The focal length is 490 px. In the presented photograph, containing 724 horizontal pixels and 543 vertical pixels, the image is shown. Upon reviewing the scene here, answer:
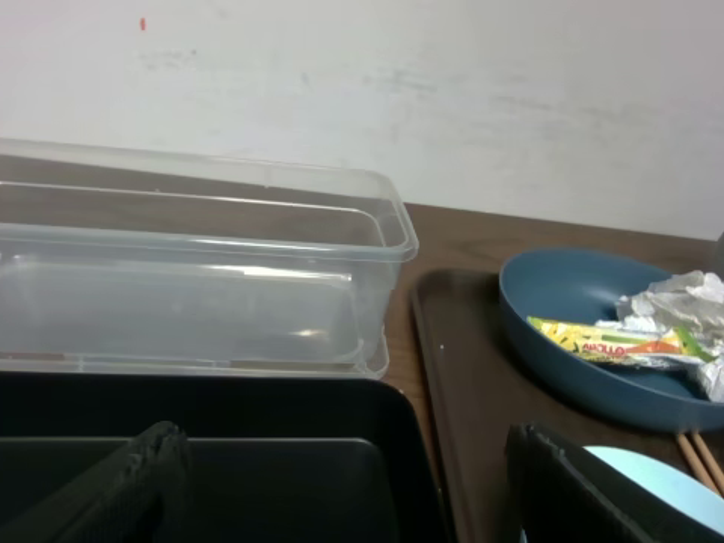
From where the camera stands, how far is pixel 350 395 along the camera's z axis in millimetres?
285

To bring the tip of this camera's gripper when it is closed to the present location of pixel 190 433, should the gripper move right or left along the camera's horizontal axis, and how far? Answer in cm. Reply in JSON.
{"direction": "left", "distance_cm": 9.4}

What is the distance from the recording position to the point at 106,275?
0.942 ft

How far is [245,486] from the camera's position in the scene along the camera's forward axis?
25.7cm

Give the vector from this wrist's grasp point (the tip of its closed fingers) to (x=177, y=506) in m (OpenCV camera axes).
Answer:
(-0.030, 0.010, -0.006)

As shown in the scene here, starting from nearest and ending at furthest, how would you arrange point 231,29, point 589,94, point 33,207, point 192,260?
point 192,260, point 33,207, point 231,29, point 589,94

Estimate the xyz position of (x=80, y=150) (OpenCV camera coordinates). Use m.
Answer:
(-0.217, -0.094, 0.368)

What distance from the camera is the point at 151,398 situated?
265 mm

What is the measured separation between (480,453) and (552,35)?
448 mm

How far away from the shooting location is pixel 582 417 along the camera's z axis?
343 millimetres

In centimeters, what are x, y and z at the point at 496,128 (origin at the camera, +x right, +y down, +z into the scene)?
(15.7, -16.6, 57.7)

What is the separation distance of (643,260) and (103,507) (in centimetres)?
63.7

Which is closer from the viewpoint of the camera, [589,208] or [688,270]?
[688,270]

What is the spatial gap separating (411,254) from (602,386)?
146 mm

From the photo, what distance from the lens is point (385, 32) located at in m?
0.52

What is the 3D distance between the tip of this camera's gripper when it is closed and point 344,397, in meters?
0.19

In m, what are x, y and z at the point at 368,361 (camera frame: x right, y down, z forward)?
(0.004, 0.064, 0.352)

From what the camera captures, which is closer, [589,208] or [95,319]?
[95,319]

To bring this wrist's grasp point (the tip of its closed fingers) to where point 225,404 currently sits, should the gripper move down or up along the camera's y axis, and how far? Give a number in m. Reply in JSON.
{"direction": "down", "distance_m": 0.041}

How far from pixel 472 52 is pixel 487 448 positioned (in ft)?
1.37

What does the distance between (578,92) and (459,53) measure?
146 millimetres

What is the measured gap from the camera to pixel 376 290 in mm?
312

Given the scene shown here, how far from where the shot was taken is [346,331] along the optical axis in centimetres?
33.6

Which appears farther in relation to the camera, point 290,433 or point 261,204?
point 261,204

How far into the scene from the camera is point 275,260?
0.29 meters

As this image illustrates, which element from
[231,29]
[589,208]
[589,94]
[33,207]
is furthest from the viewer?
[589,208]

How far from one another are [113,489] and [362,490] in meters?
0.22
